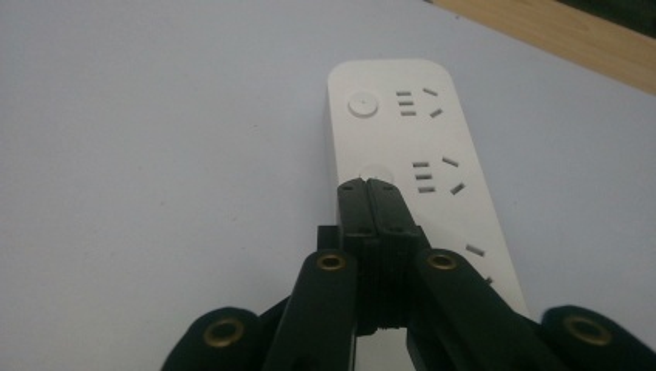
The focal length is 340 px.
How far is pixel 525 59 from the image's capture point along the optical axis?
23.2 centimetres

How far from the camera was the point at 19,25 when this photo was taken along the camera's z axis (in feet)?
0.730

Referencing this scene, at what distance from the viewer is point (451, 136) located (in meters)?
0.160

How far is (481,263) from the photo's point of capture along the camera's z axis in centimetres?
13.4

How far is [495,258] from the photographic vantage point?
0.443ft

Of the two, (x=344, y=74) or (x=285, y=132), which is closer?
(x=344, y=74)

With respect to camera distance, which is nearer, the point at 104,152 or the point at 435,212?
the point at 435,212

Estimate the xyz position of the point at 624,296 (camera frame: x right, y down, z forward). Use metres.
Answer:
(0.147, 0.055, 0.165)

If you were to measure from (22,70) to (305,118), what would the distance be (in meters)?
0.178

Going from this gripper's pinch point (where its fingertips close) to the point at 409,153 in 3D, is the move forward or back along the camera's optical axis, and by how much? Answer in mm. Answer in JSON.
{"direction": "forward", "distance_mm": 42}

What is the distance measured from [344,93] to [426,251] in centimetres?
11.3

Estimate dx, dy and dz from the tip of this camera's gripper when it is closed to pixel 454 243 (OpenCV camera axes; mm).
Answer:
(43, 17, 25)

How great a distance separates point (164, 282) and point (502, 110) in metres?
0.215

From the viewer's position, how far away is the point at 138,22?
0.229 m

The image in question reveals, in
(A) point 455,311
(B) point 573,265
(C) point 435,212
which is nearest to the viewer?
(A) point 455,311

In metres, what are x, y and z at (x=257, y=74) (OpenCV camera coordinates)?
(-0.044, -0.070, 0.212)

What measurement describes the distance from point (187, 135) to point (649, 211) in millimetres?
262

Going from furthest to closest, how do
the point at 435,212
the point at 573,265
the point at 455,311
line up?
the point at 573,265 > the point at 435,212 > the point at 455,311

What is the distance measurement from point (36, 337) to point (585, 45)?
0.391 m

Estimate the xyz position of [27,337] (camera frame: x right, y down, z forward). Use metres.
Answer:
(-0.127, 0.065, 0.142)

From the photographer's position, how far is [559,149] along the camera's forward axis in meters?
0.201

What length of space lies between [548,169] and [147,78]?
9.73 inches

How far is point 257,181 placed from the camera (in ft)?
0.590

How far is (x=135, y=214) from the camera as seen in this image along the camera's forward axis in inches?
6.64

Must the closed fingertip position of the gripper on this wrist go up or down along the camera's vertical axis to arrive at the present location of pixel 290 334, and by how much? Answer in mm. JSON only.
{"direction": "down", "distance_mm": 17}

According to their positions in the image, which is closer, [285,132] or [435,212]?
[435,212]

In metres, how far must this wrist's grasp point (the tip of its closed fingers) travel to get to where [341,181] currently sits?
0.035
